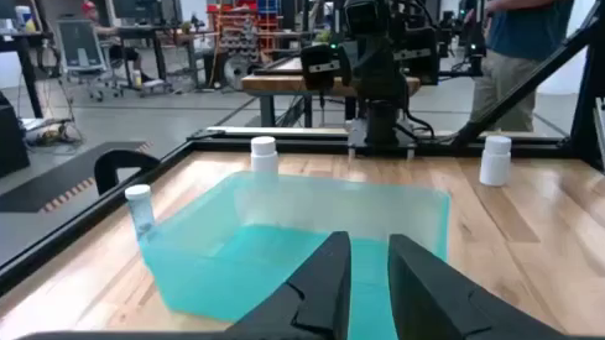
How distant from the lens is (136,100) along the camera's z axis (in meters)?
4.793

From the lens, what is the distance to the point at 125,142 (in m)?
3.265

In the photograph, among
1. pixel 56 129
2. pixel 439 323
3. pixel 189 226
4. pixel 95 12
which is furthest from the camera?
pixel 95 12

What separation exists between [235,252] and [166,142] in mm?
2941

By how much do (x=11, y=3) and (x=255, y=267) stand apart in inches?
163.68

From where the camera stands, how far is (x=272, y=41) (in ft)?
12.844

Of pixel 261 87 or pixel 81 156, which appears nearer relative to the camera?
pixel 261 87

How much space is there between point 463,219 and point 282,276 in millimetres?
296

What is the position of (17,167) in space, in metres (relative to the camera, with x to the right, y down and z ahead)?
(-2.121, -0.015, 3.162)

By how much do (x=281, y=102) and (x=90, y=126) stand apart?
7.409 ft

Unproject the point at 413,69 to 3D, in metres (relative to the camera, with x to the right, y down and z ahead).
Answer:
(0.160, -0.143, 0.565)

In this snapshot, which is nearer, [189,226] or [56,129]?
[189,226]

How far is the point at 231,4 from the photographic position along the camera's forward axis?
4.156 m

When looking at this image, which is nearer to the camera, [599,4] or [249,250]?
[249,250]

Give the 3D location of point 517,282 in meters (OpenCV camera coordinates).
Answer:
(0.211, 0.110, 0.371)

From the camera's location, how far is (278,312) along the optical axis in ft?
0.209

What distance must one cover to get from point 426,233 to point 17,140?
11.674ft

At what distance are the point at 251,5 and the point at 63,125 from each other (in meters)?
2.016

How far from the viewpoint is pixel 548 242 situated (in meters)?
0.435

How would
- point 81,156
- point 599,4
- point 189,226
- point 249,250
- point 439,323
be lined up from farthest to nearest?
point 81,156 > point 599,4 > point 249,250 > point 189,226 > point 439,323

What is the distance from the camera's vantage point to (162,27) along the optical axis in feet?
14.601

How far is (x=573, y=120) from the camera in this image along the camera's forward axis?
688 millimetres

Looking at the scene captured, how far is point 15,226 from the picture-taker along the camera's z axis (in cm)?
228.7
